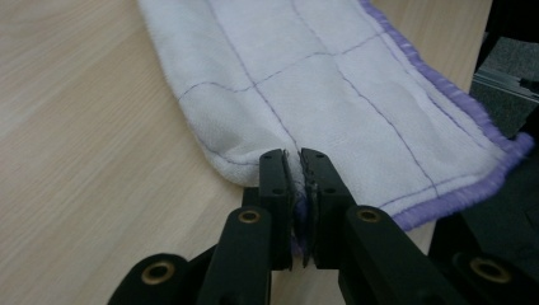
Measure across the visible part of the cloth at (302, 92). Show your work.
Real span ~ 18.6 cm
Opposite edges: (157, 53), (525, 153)
Span in the image = sqrt((525 - 157)**2 + (153 - 53)**2) = 381 px
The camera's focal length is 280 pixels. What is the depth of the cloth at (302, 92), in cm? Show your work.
Distance = focal length * real span / span in the image = 280 * 18.6 / 381 = 13.7 cm
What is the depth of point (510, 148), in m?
0.12
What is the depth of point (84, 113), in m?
0.14
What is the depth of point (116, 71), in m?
0.15
